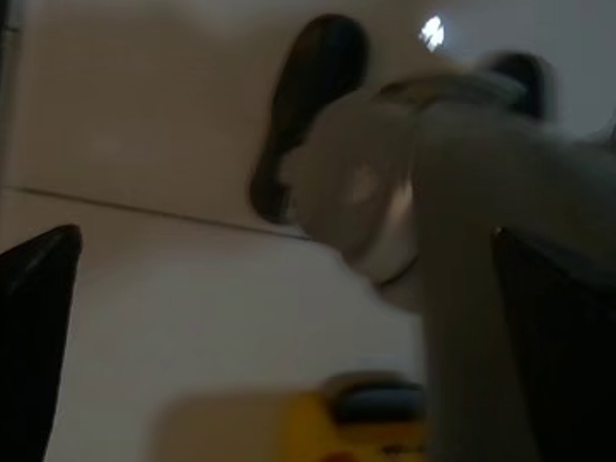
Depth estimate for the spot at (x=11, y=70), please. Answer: 523 millimetres from the camera.
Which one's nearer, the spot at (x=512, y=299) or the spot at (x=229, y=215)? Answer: Looks like the spot at (x=512, y=299).
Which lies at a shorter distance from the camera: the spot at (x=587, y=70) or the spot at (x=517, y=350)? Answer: Going with the spot at (x=517, y=350).
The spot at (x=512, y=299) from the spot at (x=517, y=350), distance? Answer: It's about 8 millimetres.
